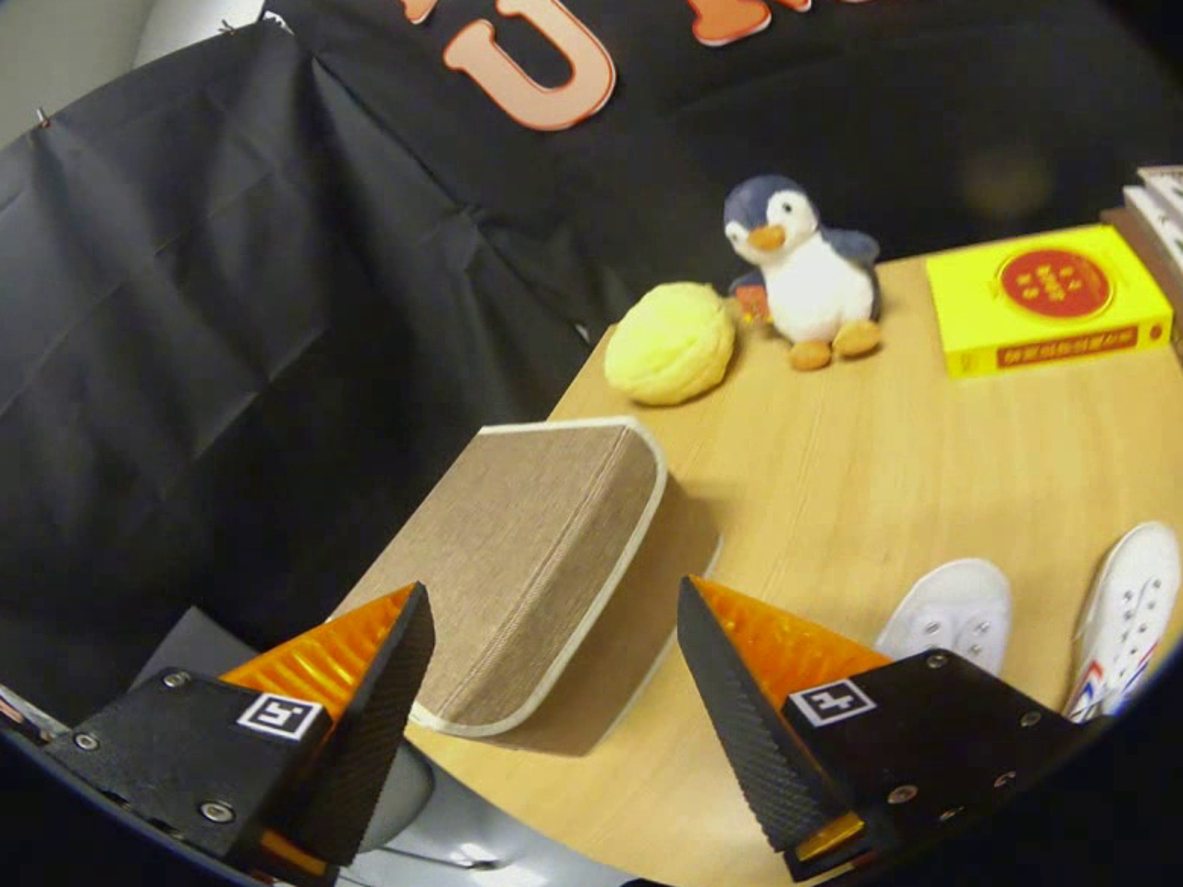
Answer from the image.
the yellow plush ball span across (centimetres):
15.6
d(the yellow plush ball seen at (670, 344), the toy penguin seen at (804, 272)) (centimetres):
17.8
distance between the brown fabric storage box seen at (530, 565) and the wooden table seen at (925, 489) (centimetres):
31.2
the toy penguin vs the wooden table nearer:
wooden table
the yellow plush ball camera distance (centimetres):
55.3
